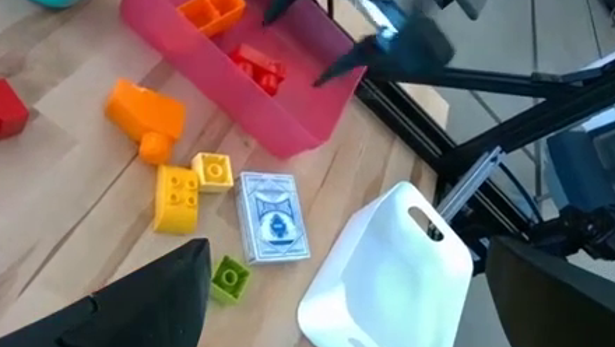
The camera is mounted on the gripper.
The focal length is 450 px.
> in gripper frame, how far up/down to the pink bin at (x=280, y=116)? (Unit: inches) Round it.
down by 2
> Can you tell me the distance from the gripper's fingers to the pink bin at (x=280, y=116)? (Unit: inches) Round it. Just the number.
14
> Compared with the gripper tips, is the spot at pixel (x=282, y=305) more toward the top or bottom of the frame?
bottom
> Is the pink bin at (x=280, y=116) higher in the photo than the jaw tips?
yes
